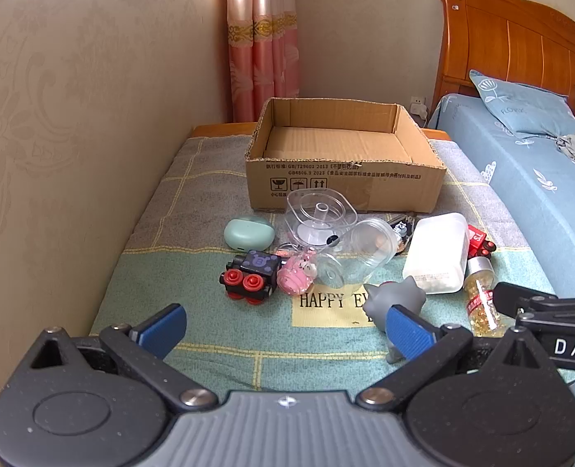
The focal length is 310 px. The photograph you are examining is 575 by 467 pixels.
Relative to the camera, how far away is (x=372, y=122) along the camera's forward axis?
0.558 m

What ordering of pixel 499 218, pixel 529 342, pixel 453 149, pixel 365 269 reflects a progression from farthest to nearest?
pixel 453 149 → pixel 499 218 → pixel 365 269 → pixel 529 342

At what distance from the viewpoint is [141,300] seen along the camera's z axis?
12.08 inches

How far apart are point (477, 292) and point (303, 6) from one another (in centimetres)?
145.3

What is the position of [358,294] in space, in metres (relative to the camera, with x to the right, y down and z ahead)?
(0.075, 0.063, 0.312)

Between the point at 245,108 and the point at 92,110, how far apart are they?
638mm

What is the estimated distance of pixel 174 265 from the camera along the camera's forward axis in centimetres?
34.3

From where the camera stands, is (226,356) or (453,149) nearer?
(226,356)

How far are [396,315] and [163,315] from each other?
0.101 meters

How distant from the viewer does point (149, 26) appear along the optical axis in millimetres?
362

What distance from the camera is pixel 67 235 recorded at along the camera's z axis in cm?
25.5

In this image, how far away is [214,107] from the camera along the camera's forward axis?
2.524 feet

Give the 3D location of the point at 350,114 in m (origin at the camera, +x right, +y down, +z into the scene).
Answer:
(0.120, -0.227, 0.550)

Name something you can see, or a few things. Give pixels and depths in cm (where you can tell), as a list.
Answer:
- clear jar (356,255)
- wall (64,142): 23.8 cm
- pink toy (297,274): 30.3 cm
- capsule bottle (482,295): 26.2 cm
- white bottle (439,252): 28.2 cm
- red toy car (479,241): 32.1 cm

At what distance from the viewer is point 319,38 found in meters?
1.278

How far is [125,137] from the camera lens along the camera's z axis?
1.186 feet

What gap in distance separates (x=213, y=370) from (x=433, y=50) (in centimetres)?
167.7

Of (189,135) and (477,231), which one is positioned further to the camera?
(189,135)
